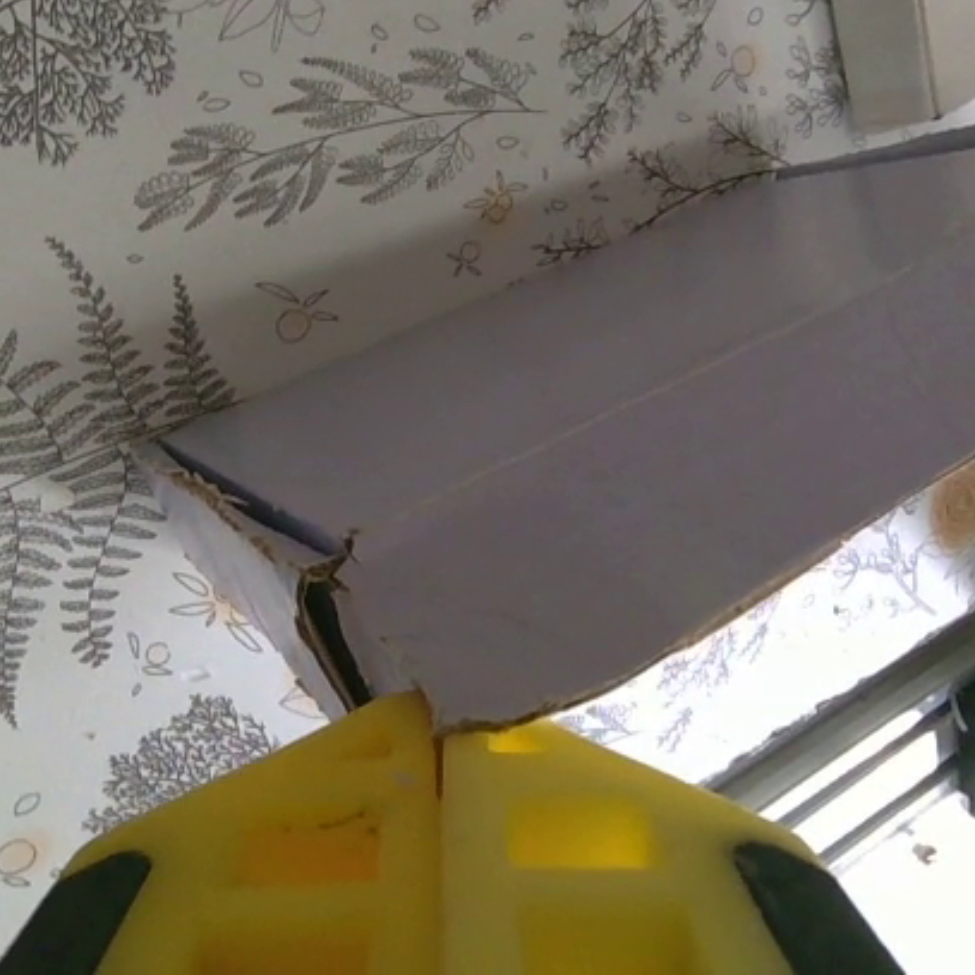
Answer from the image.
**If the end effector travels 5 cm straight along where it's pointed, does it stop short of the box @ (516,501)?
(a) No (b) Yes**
a

